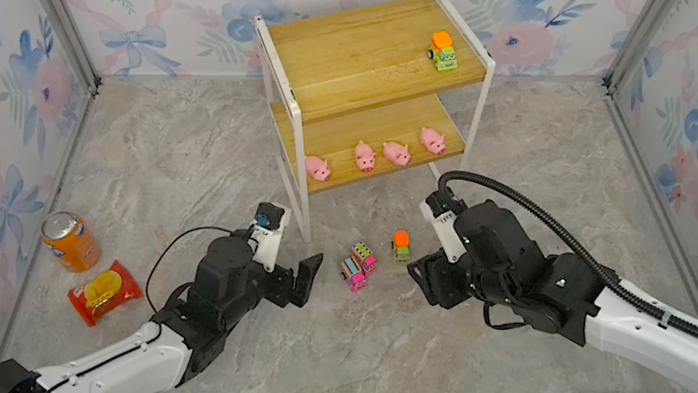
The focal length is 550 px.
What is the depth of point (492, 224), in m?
0.599
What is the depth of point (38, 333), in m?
0.876
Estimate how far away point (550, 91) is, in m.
1.209
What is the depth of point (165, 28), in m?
1.163
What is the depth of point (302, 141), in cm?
74.1
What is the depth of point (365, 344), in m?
0.867
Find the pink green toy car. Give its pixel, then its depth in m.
(362, 255), 0.927 m
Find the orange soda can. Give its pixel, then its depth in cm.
(67, 233), 86.2 cm
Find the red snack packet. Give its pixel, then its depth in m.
(112, 286), 0.902 m
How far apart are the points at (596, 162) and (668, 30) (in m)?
0.297
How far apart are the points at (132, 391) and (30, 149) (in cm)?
65.0
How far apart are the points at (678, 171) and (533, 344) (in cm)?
47.5
